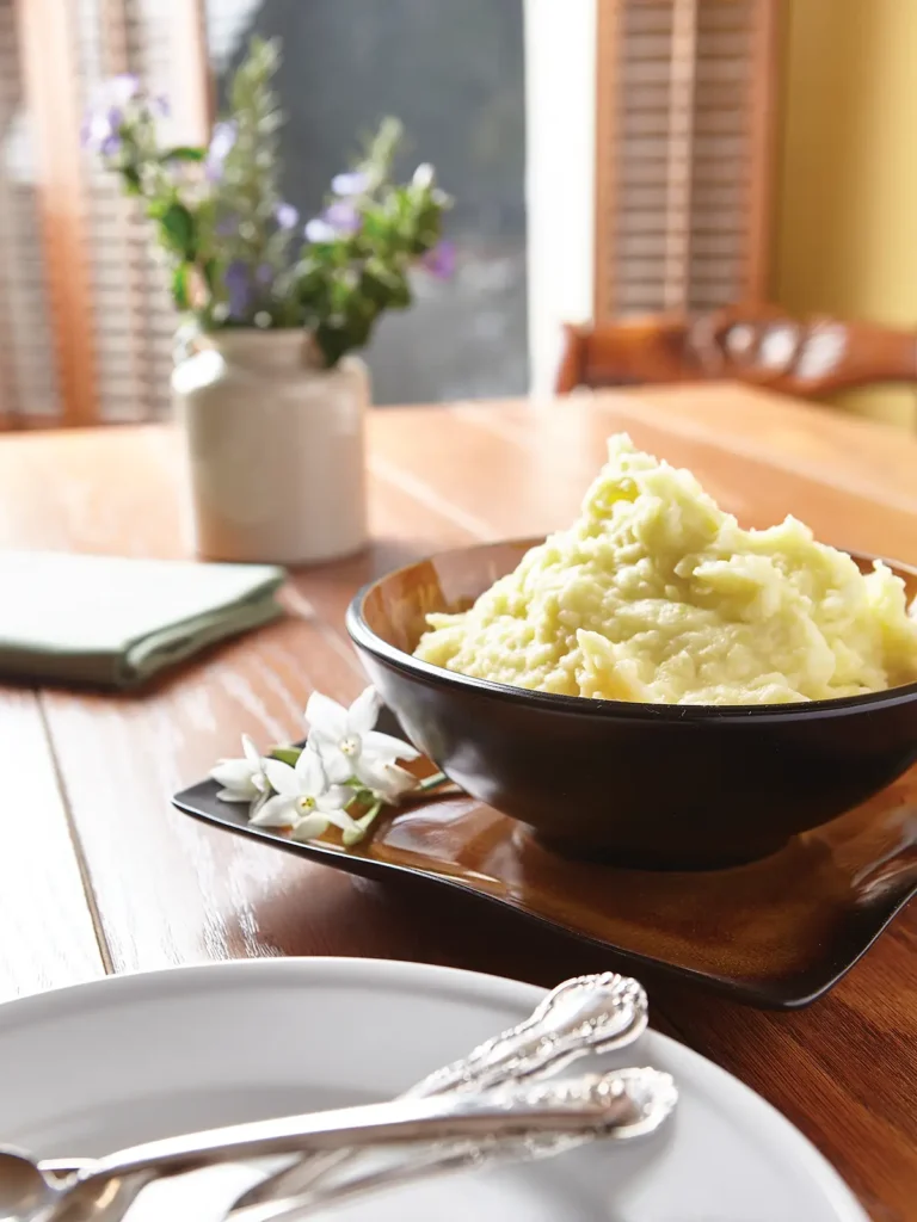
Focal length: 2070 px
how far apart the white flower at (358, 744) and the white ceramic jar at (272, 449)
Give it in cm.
39.5

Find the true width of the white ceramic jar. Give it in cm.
12.4

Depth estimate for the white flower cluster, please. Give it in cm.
68.3

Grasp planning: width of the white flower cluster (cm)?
6.6

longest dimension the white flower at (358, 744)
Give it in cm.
4.5

